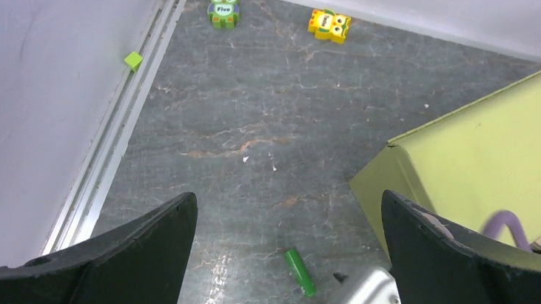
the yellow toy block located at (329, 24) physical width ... 2.7 in
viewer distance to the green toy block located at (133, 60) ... 22.1 in
